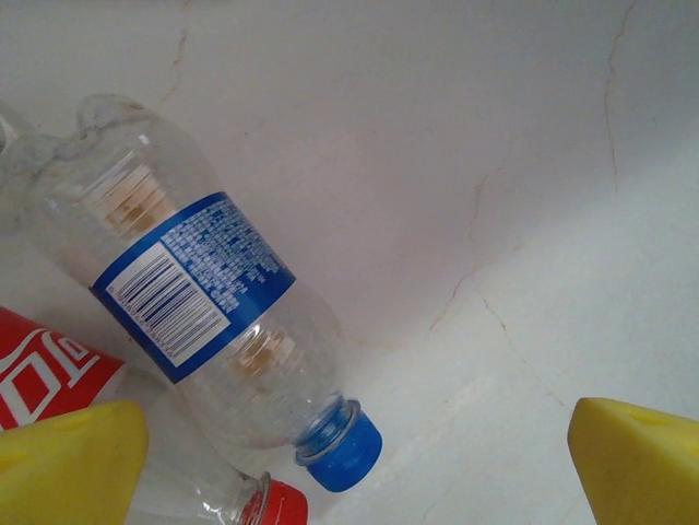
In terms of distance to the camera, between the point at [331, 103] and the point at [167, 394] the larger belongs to the point at [331, 103].
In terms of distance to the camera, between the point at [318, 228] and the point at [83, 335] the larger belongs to the point at [318, 228].
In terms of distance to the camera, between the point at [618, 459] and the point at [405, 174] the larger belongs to the point at [405, 174].
